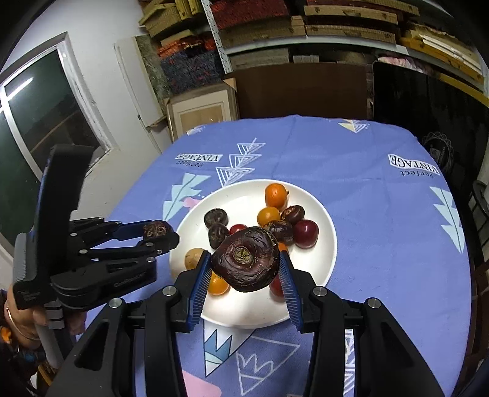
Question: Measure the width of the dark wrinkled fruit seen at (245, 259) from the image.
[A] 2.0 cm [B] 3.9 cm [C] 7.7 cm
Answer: B

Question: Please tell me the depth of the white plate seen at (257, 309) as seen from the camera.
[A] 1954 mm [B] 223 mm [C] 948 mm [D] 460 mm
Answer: B

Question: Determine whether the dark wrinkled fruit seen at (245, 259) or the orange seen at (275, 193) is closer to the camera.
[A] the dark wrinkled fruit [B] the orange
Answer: A

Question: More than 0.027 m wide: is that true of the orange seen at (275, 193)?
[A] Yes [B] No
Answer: A

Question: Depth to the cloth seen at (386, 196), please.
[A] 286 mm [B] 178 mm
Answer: A

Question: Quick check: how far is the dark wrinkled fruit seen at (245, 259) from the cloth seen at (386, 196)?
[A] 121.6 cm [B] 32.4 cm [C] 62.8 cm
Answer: B

